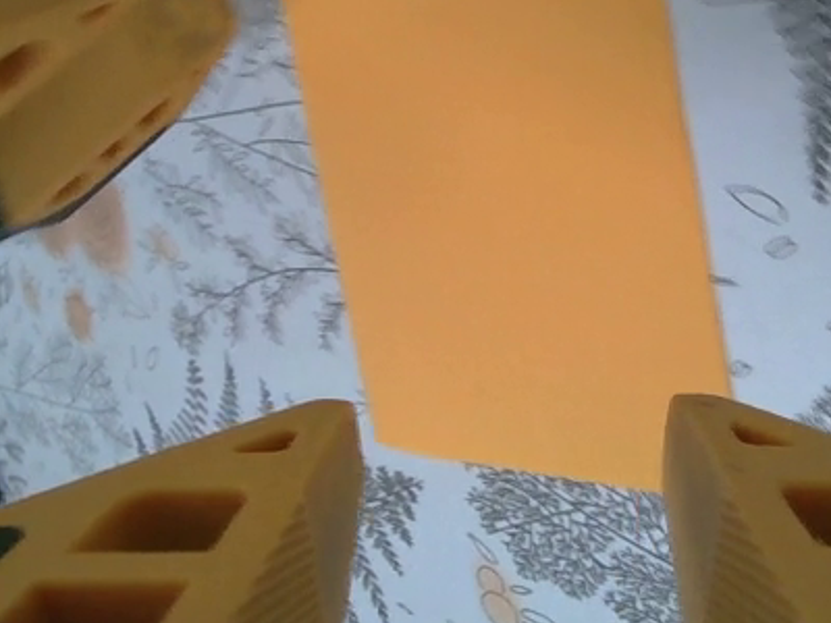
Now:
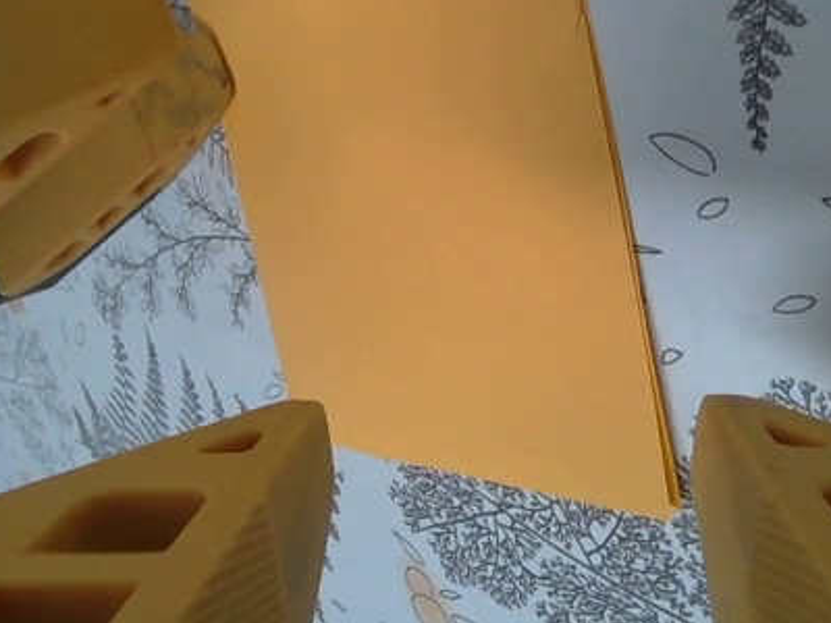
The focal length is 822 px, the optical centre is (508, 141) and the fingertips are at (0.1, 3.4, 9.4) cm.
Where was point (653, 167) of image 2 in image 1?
[729, 213]
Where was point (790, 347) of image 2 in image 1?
out of view
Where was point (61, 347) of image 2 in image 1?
[128, 372]
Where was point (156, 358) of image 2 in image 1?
[234, 381]
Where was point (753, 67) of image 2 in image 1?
[816, 138]
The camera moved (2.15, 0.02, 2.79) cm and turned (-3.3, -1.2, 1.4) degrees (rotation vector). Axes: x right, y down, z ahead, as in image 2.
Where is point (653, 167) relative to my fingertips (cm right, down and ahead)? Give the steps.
In image 1: (729, 213)
Lens distortion: small
Corrected for the turn = (729, 213) rotated by (3.3, 1.2, -1.4) degrees = (748, 160)
Disparity in x = 748 - 653 = 95 px
Pixels from centre = 748 - 508 = 240 px
Depth = (focal length * move right - pixels from centre * move ahead) / disparity = (822 * 2.15 - 240 * 2.79) / 95 = (1767.3 - 669.6) / 95 = 1097.7 / 95 = 11.6 cm
Right of the camera = (x - centre x) * depth / focal length = (653 - 508) * 11.6 / 822 = 2.0 cm
Down from the camera = (y - centre y) * depth / focal length = (167 - 141) * 11.6 / 822 = 0.4 cm
From the fingertips = (right, down, depth) - fingertips = (2.0, 0.4, 11.6) - (0.1, 3.4, 9.4) = (1.9, -3.0, 2.2) cm
Between the fingers? no
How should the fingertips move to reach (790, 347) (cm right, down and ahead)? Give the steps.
In image 1: out of view, so can't triangulate
Estimated depth: about 10.4 cm
Right of the camera = (x - centre x) * depth / focal length = (790 - 508) * 10.4 / 822 = 3.6 cm
Down from the camera = (y - centre y) * depth / focal length = (347 - 141) * 10.4 / 822 = 2.6 cm
From the fingertips = (right, down, depth) - fingertips = (3.6, 2.6, 10.4) - (0.1, 3.4, 9.4) = (3.5, -0.8, 1.0) cm
Between the fingers? maybe
